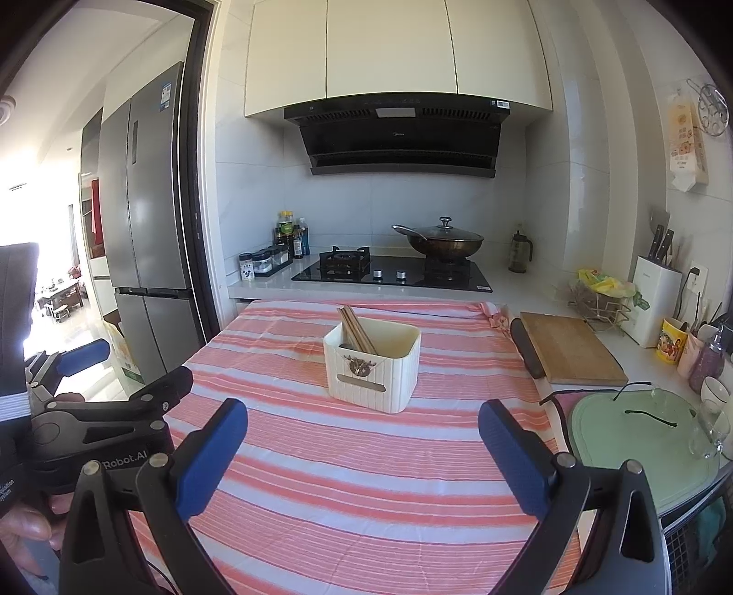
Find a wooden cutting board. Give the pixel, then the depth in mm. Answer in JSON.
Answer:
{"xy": [571, 348], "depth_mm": 516}

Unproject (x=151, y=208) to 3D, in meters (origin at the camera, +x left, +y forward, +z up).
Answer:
(0.913, 0.905, 0.472)

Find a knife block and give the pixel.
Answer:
(653, 300)

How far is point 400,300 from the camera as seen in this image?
0.868m

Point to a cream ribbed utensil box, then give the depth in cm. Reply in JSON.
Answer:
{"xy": [374, 371], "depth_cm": 46.8}

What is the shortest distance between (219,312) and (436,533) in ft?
3.372

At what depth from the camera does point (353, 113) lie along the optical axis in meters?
0.912

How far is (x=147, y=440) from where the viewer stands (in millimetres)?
87

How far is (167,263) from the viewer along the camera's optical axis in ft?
3.264

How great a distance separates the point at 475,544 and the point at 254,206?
1348 millimetres

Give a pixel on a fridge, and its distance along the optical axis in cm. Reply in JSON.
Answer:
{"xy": [147, 229], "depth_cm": 95.7}

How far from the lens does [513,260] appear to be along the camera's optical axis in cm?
118.3

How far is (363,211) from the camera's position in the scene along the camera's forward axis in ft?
4.464

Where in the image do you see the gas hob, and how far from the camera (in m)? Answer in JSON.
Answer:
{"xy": [394, 273], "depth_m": 1.097}

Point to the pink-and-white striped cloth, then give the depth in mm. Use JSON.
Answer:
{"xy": [348, 476], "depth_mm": 371}

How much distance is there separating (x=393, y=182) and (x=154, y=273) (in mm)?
1232

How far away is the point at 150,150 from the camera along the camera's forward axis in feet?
2.616

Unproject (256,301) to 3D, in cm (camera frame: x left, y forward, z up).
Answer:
(38.7, 98.5, 5.3)

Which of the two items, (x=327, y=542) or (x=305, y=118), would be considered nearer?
(x=327, y=542)

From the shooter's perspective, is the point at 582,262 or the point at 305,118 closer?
the point at 582,262

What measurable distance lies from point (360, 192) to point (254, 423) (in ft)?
3.936

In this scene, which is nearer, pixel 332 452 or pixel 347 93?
pixel 332 452

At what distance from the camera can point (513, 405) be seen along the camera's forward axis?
1.537 ft
